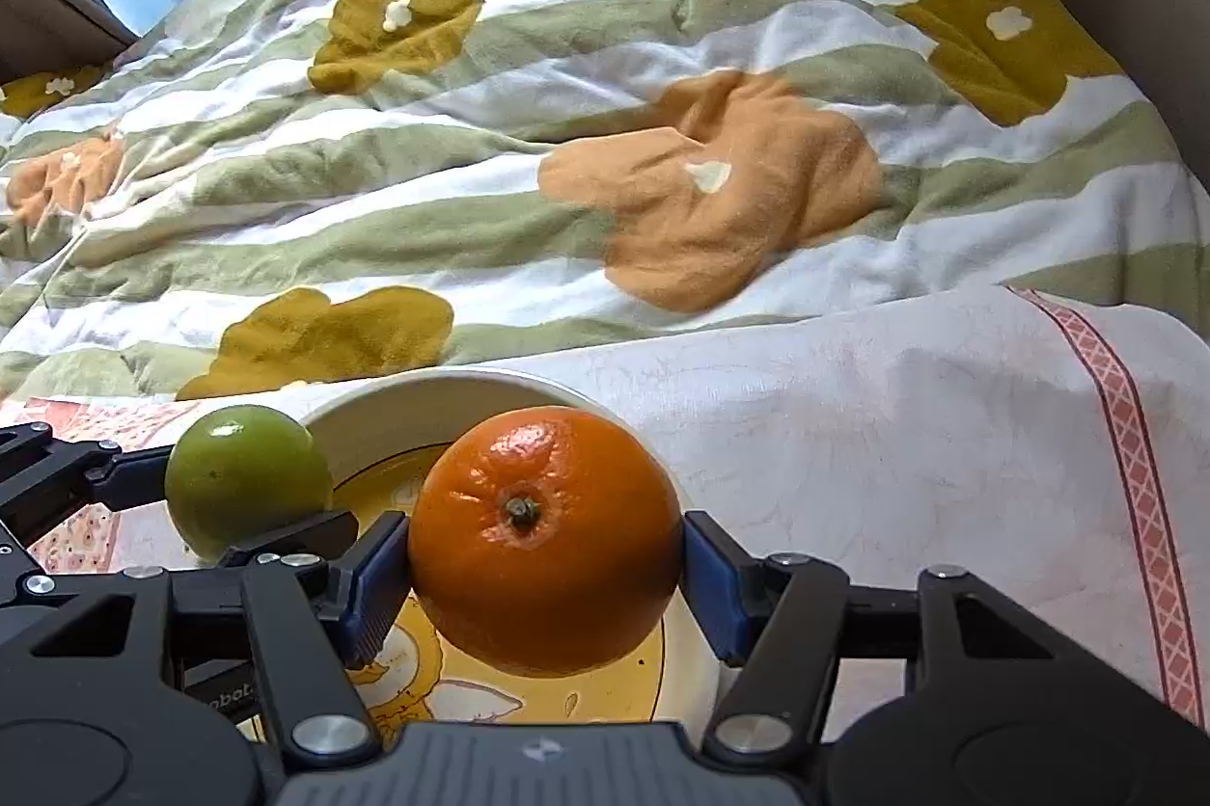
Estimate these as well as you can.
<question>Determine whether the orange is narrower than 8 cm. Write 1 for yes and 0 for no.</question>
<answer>1</answer>
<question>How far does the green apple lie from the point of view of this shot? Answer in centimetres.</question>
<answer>19.8 cm</answer>
